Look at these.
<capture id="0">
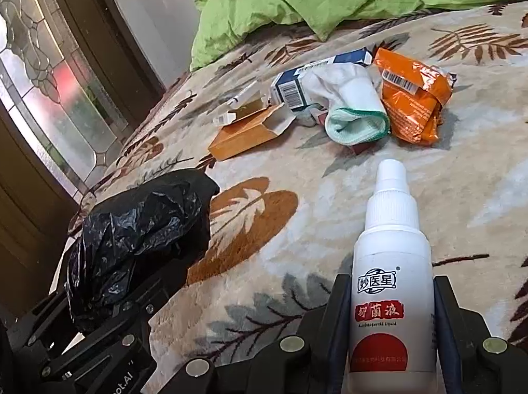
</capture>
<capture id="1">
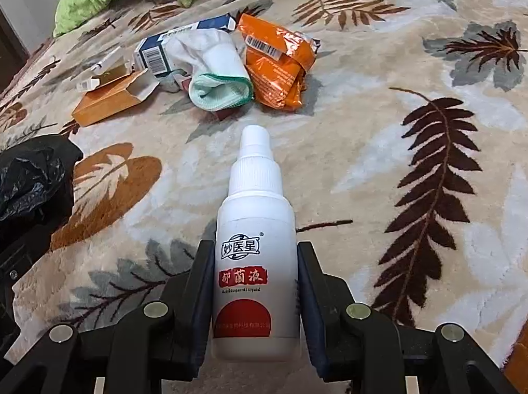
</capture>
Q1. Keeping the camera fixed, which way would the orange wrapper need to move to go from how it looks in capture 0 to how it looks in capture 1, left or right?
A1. Left

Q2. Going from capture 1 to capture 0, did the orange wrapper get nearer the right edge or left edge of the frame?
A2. Right edge

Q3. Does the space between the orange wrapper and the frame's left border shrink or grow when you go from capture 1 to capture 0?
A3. Grow

